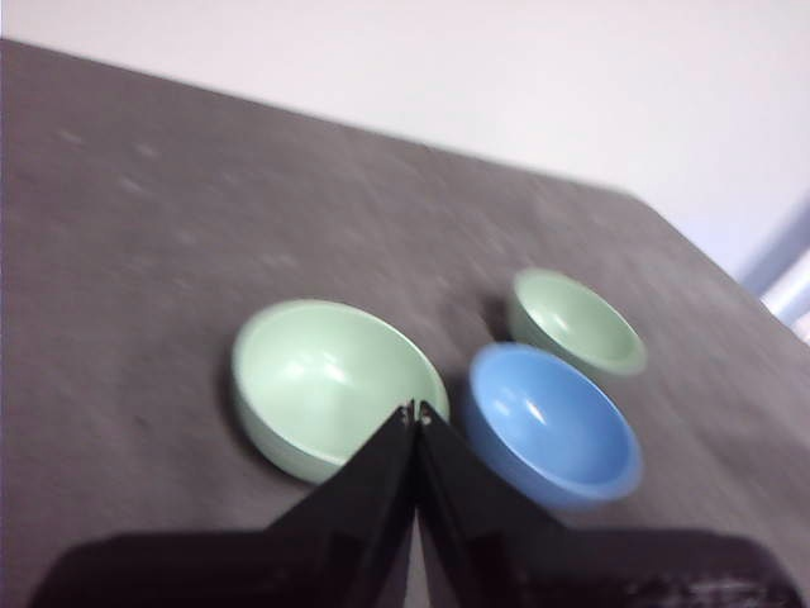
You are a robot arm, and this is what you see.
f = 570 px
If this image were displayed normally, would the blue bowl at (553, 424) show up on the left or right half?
right

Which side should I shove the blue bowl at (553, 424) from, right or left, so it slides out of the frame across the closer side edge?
left

